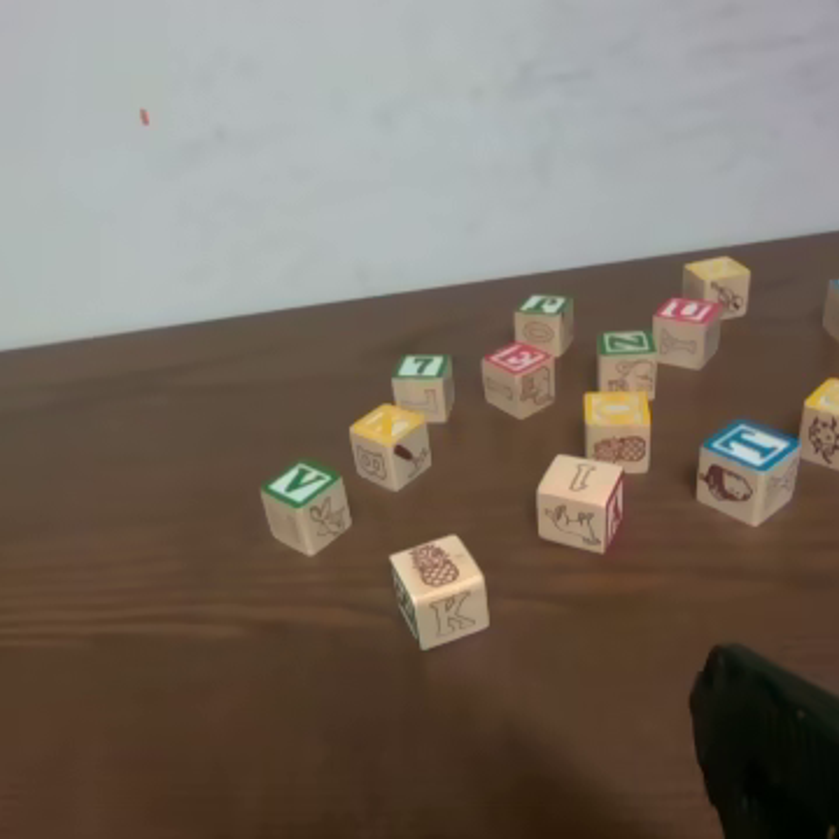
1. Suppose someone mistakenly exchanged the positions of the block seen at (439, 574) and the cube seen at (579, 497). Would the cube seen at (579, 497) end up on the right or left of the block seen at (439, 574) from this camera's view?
left
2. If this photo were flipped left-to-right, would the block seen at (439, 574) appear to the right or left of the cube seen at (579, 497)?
right
